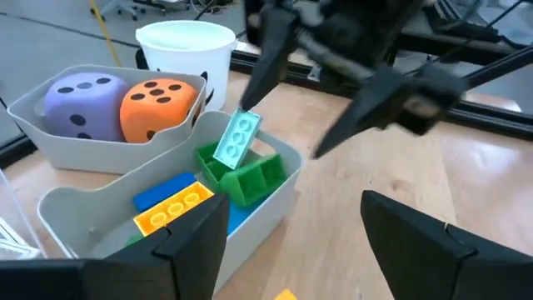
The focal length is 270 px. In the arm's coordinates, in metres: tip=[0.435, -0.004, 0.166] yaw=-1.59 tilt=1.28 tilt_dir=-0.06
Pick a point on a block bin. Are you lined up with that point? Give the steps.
Block bin: at (275, 200)
Where the gripper would land if it went straight down: below the picture
Offset right in the picture ~ 0.007 m
Offset up in the picture ~ 0.090 m
Picture right, in the arm's axes = (cos(yaw), sin(yaw)) = (cos(-1.59), sin(-1.59)) = (-0.019, -1.000)
Picture up, in the arm's axes = (-sin(yaw), cos(yaw)) = (1.000, -0.019)
Move = offset right * picture right + offset up * picture up = 0.007 * (-0.019, -1.000) + 0.090 * (1.000, -0.019) = (0.090, -0.009) m
New position = tip + move = (0.435, -0.004) + (0.090, -0.009) = (0.525, -0.013) m
Length of the move = sqrt(0.090**2 + (-0.009)**2) = 0.090 m
Lined up (within 0.02 m)? 0.090 >= 0.02, so no
